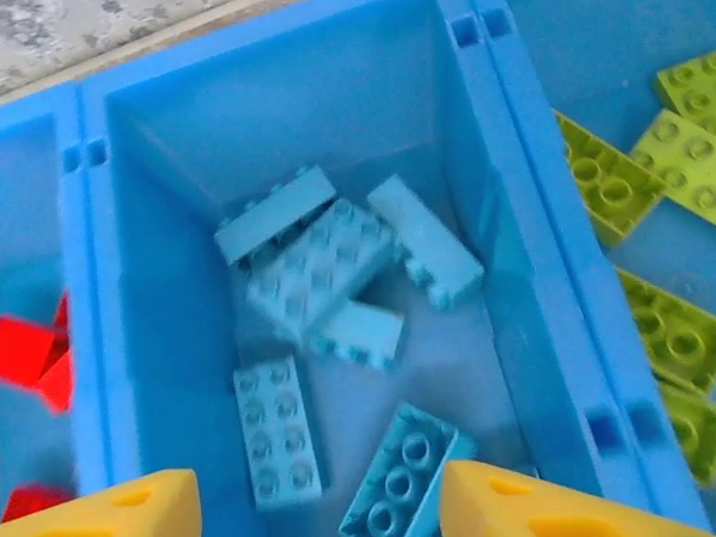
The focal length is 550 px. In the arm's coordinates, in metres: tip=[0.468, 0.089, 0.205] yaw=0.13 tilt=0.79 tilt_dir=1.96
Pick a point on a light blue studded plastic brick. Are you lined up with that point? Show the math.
Light blue studded plastic brick: at (440, 264)
Spot straight below the gripper: (406, 472)
Error right in the picture ≈ 0.022 m
Error up in the picture ≈ 0.088 m
Picture right, in the arm's axes = (cos(yaw), sin(yaw)) = (cos(0.13), sin(0.13)) = (0.992, 0.130)
Picture up, in the arm's axes = (-sin(yaw), cos(yaw)) = (-0.130, 0.992)
Move = error right · picture right + error up · picture up = 0.022 · (0.992, 0.130) + 0.088 · (-0.130, 0.992) = (0.010, 0.090) m
Target = tip + move = (0.468, 0.089) + (0.010, 0.090) = (0.478, 0.179) m
Length of the move = √(0.010² + 0.090²) = 0.091 m
Lined up (within 0.02 m)? 0.091 ≥ 0.02, so no
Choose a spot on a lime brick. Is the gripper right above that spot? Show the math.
Lime brick: at (702, 89)
Spot straight below the gripper: (406, 472)
Error right in the picture ≈ 0.152 m
Error up in the picture ≈ 0.172 m
Picture right, in the arm's axes = (cos(yaw), sin(yaw)) = (cos(0.13), sin(0.13)) = (0.992, 0.130)
Picture up, in the arm's axes = (-sin(yaw), cos(yaw)) = (-0.130, 0.992)
Move = error right · picture right + error up · picture up = 0.152 · (0.992, 0.130) + 0.172 · (-0.130, 0.992) = (0.128, 0.190) m
Target = tip + move = (0.468, 0.089) + (0.128, 0.190) = (0.596, 0.279) m
Length of the move = √(0.128² + 0.190²) = 0.229 m
Lined up (within 0.02 m)? 0.229 ≥ 0.02, so no
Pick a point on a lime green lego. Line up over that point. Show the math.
Lime green lego: at (712, 177)
Spot straight below the gripper: (406, 472)
Error right in the picture ≈ 0.144 m
Error up in the picture ≈ 0.123 m
Picture right, in the arm's axes = (cos(yaw), sin(yaw)) = (cos(0.13), sin(0.13)) = (0.992, 0.130)
Picture up, in the arm's axes = (-sin(yaw), cos(yaw)) = (-0.130, 0.992)
Move = error right · picture right + error up · picture up = 0.144 · (0.992, 0.130) + 0.123 · (-0.130, 0.992) = (0.127, 0.141) m
Target = tip + move = (0.468, 0.089) + (0.127, 0.141) = (0.595, 0.230) m
Length of the move = √(0.127² + 0.141²) = 0.190 m
Already lined up (within 0.02 m)? 0.190 ≥ 0.02, so no
